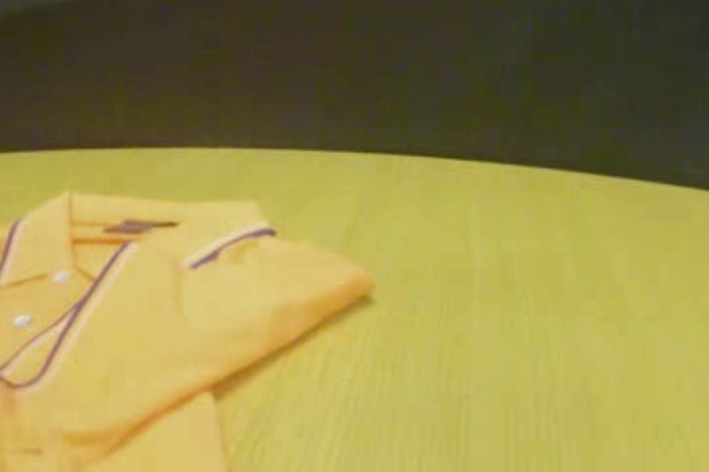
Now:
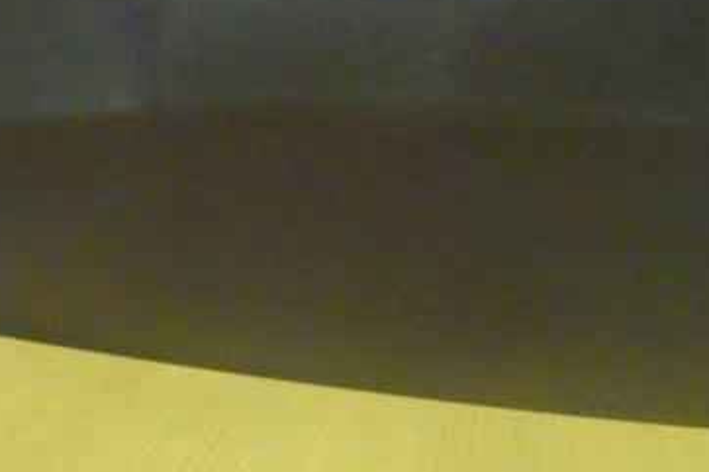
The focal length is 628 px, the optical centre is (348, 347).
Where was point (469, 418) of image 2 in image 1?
[394, 160]
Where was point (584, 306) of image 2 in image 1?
[464, 85]
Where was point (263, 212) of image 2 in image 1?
[256, 39]
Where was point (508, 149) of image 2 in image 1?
out of view
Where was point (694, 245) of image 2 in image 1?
[532, 43]
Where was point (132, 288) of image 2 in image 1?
[166, 99]
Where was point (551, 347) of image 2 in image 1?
[446, 114]
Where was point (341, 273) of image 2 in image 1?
[307, 73]
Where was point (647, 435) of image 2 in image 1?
[518, 169]
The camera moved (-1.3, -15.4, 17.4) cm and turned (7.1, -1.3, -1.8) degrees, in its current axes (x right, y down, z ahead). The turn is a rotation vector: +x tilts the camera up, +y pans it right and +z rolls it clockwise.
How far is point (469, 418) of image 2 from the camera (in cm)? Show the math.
Same point in image 1: (394, 160)
Lens distortion: too large to triangulate
Depth by eye ≈ 33.5 cm
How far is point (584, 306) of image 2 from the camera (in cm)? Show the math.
Same point in image 1: (464, 85)
Lens distortion: too large to triangulate
Depth by eye ≈ 31.2 cm
